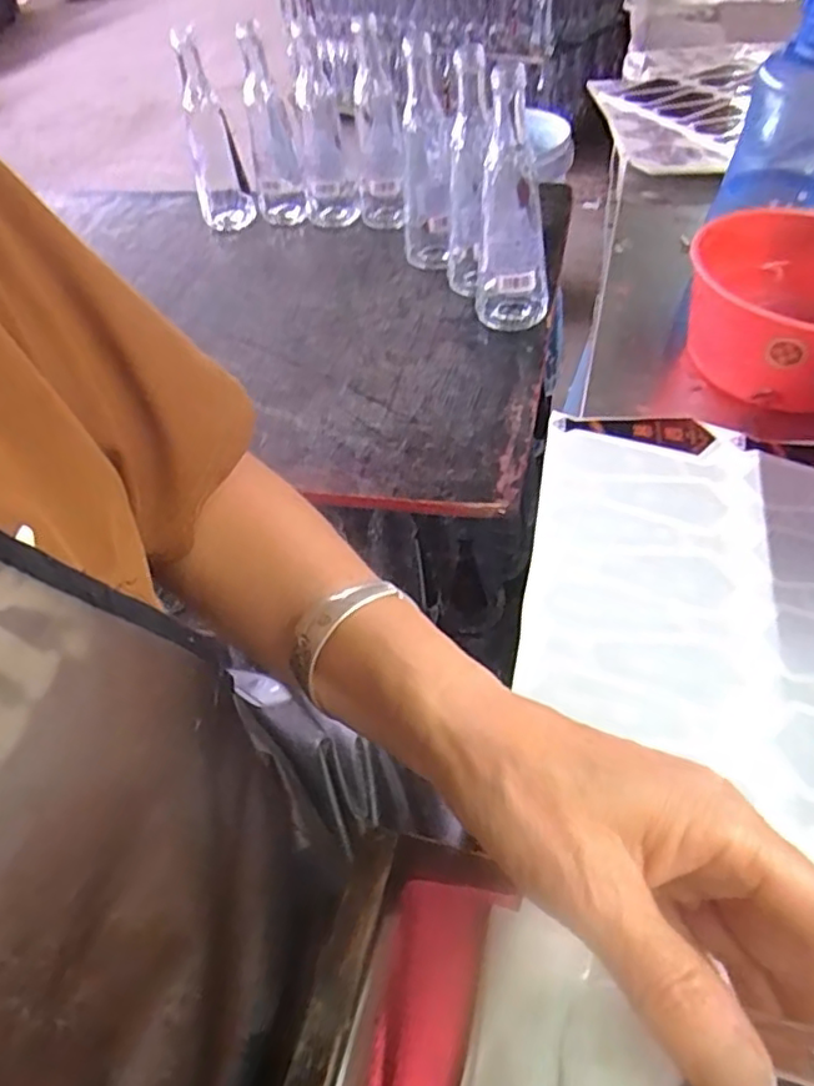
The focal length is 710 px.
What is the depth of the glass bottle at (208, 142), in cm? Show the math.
Endpoints: (170, 30), (238, 232)
Actual span ≈ 26.3 cm
Apparent span = sqrt((238 - 170)^2 + (232 - 30)^2) = 213 px
Depth = focal length * actual span / apparent span = 710 * 26.3 / 213 = 87.7 cm
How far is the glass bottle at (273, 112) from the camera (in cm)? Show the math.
Endpoints: (254, 23), (284, 226)
Actual span ≈ 24.8 cm
Apparent span = sqrt((284 - 254)^2 + (226 - 23)^2) = 205 px
Depth = focal length * actual span / apparent span = 710 * 24.8 / 205 = 85.9 cm
